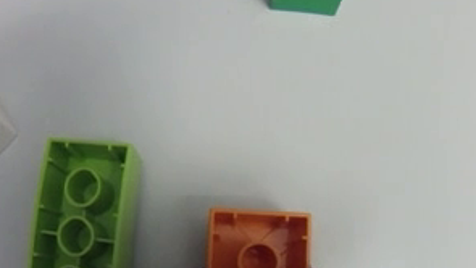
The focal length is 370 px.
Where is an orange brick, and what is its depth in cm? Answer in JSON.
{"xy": [260, 241], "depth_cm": 10.9}
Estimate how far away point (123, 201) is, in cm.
10.7
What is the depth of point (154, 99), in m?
0.140
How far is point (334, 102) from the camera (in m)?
0.149
